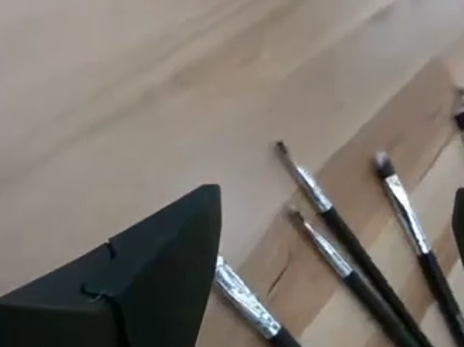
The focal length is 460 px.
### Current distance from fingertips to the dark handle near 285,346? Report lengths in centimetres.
9.1 centimetres

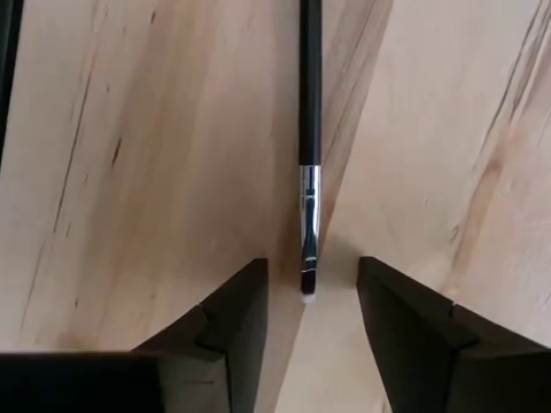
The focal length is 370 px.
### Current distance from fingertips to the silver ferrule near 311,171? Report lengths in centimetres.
3.4 centimetres

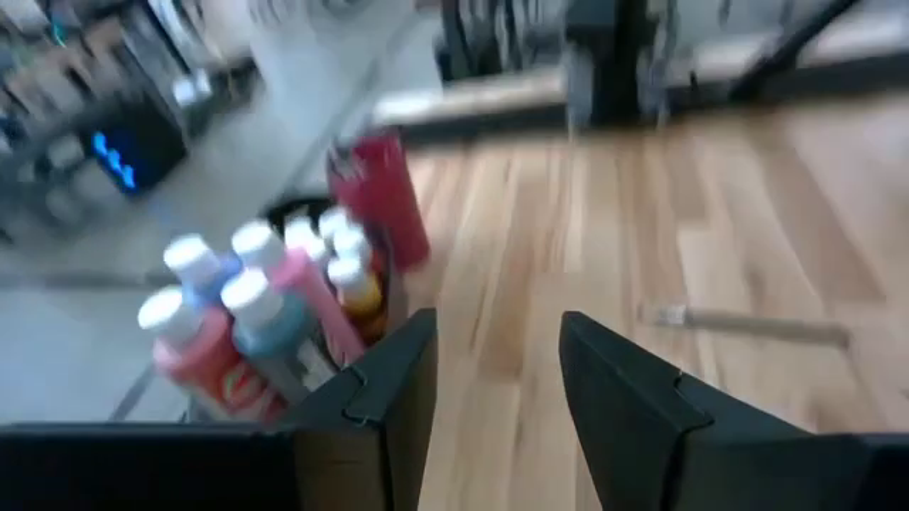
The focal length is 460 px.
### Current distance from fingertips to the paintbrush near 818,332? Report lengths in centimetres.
33.5 centimetres

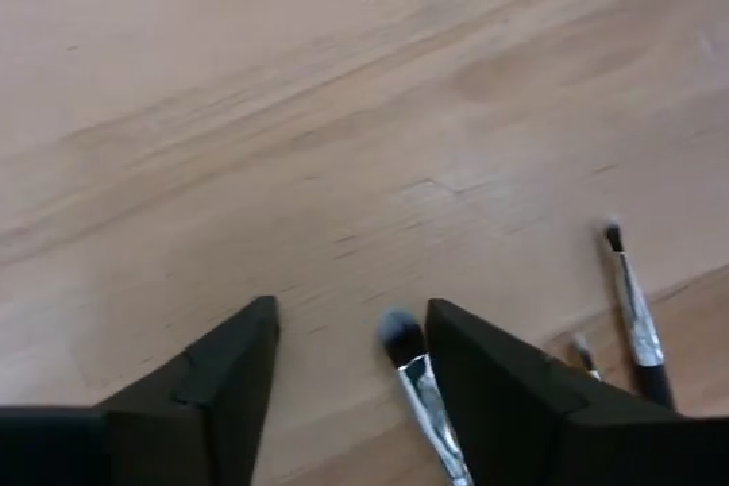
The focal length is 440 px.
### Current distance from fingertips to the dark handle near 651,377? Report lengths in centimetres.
7.6 centimetres

